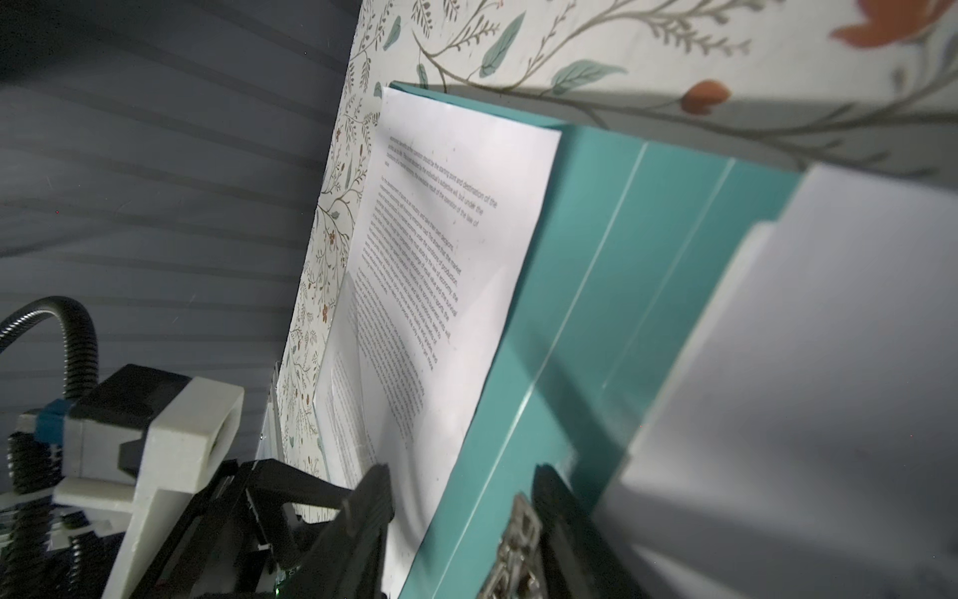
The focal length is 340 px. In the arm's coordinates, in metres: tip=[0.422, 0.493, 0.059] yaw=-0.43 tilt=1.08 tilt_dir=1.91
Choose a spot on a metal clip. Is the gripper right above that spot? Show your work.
Metal clip: pixel (518, 534)
Spot straight below the gripper: (549, 459)
Error right in the picture ≈ 0.010 m (as if seen from straight overhead; perspective puts the point's pixel left of the landing spot)
Error up in the picture ≈ -0.013 m
Picture right, in the arm's axes = (cos(yaw), sin(yaw)) = (cos(-0.43), sin(-0.43)) = (0.909, -0.417)
Picture up, in the arm's axes = (-sin(yaw), cos(yaw)) = (0.417, 0.909)
Move = error right × picture right + error up × picture up = 0.010 × (0.909, -0.417) + (-0.013) × (0.417, 0.909) = (0.004, -0.016) m
New position = tip + move = (0.422, 0.493) + (0.004, -0.016) = (0.426, 0.477) m
Length of the move = √(0.004² + (-0.016)²) = 0.016 m
Lined up (within 0.02 m)? 0.016 < 0.02, so yes
